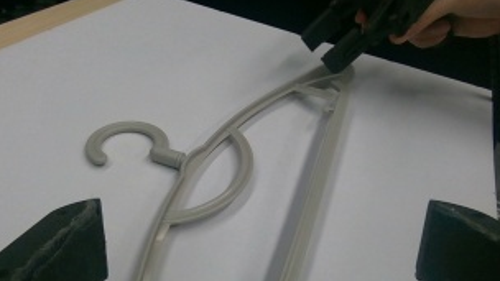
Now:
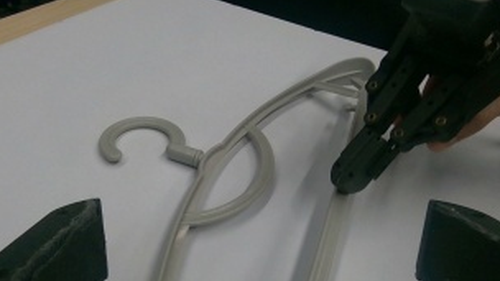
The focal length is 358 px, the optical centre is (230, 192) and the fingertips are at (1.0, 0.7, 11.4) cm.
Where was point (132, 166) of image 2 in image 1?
[117, 169]
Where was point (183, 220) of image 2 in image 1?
[164, 219]
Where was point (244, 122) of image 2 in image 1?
[225, 125]
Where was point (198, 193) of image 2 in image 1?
[179, 193]
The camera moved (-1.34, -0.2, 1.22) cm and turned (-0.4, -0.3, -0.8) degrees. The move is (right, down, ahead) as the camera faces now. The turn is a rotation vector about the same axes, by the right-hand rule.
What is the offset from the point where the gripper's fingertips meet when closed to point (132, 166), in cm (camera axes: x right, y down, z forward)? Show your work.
In image 1: (117, 169)
Lens distortion: small
Corrected for the turn = (117, 169) rotated by (0.4, 0.3, 0.8) degrees = (119, 165)
Parallax in x = 119 - 132 = -13 px
Pixels from centre = 119 - 230 = -111 px
Depth = (focal length * move right - pixels from centre * move ahead) / parallax = (358 * (-1.34) - (-111) * 1.22) / (-13) = (-479.72 - (-135.42)) / (-13) = -344.3 / (-13) = 26.5 cm
Right of the camera = (x - centre x) * depth / focal length = (132 - 230) * 26.5 / 358 = -7.3 cm
Down from the camera = (y - centre y) * depth / focal length = (166 - 192) * 26.5 / 358 = -1.9 cm
From the fingertips = (right, down, depth) - fingertips = (-7.3, -1.9, 26.5) - (1.0, 0.7, 11.4) = (-8.3, -2.6, 15.1) cm
Is that point where the fingertips would close? no
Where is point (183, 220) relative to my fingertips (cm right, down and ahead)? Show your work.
In image 1: (164, 219)
Lens distortion: small
Corrected for the turn = (164, 219) rotated by (0.4, 0.3, 0.8) degrees = (166, 216)
Parallax in x = 166 - 183 = -17 px
Pixels from centre = 166 - 230 = -64 px
Depth = (focal length * move right - pixels from centre * move ahead) / parallax = (358 * (-1.34) - (-64) * 1.22) / (-17) = (-479.72 - (-78.08)) / (-17) = -401.64 / (-17) = 23.6 cm
Right of the camera = (x - centre x) * depth / focal length = (183 - 230) * 23.6 / 358 = -3.1 cm
Down from the camera = (y - centre y) * depth / focal length = (220 - 192) * 23.6 / 358 = 1.8 cm
From the fingertips = (right, down, depth) - fingertips = (-3.1, 1.8, 23.6) - (1.0, 0.7, 11.4) = (-4.1, 1.1, 12.2) cm
Is that point where the fingertips would close? no
